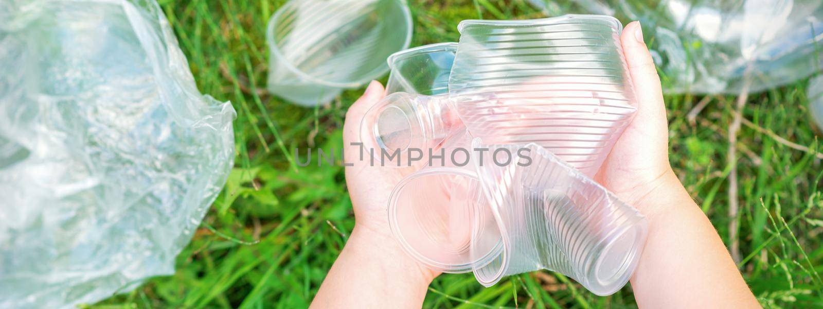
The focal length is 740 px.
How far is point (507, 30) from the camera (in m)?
0.414
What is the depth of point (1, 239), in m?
0.557
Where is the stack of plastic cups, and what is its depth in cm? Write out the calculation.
Position in the image: (512, 117)
Endpoints: (495, 282), (551, 18)
Apparent span = √((551 − 495)² + (282 − 18)²) = 270 px
Actual span ≈ 15.0 cm
Distance from the camera = focal length × actual span / apparent span = 740 × 15.0 / 270 = 41.1 cm
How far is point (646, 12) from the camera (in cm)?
61.2
